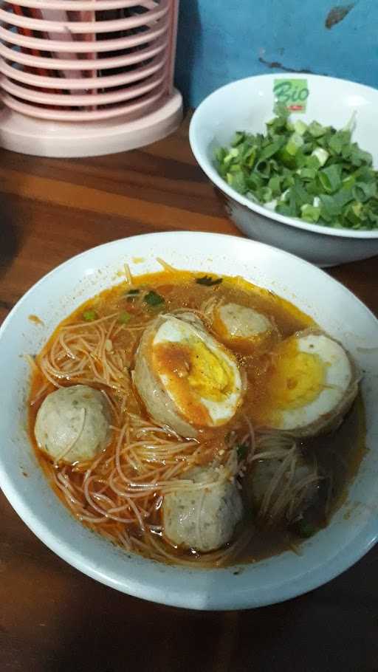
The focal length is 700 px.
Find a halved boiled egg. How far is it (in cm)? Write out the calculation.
Position in the image: (186, 374)
Edges: (155, 320), (215, 426)
Span in the image = sqrt((215 - 155)^2 + (426 - 320)^2) = 122 px
True span: about 5.4 cm
Distance = focal length * true span / span in the image = 700 * 5.4 / 122 = 31.0 cm
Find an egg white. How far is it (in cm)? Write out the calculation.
Position in the image: (187, 337)
Edges: (170, 315), (233, 415)
Span in the image = sqrt((233 - 170)^2 + (415 - 315)^2) = 118 px
True span: about 5.4 cm
Distance = focal length * true span / span in the image = 700 * 5.4 / 118 = 32.0 cm
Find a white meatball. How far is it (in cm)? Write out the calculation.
Position in the image: (202, 512)
Edges: (176, 545), (228, 479)
Span in the image = sqrt((228 - 176)^2 + (545 - 479)^2) = 84 px
True span: about 3.3 cm
Distance = focal length * true span / span in the image = 700 * 3.3 / 84 = 27.5 cm
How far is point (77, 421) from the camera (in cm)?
28.9
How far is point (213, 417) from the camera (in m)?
0.31
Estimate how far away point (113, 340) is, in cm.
34.3
